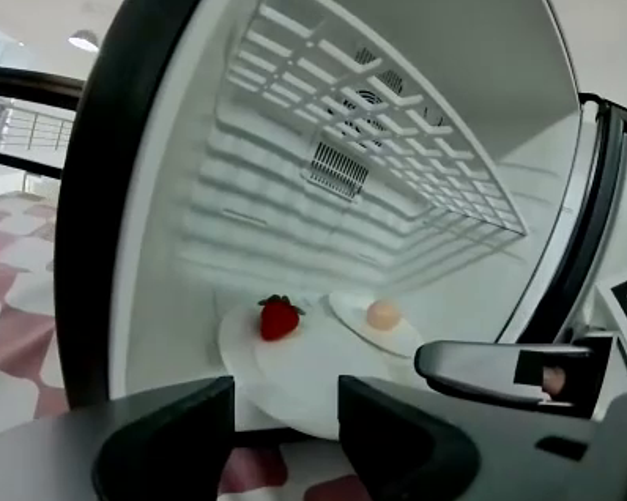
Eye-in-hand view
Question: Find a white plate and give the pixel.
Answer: (292, 367)

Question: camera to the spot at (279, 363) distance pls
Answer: Approximately 17.1 centimetres

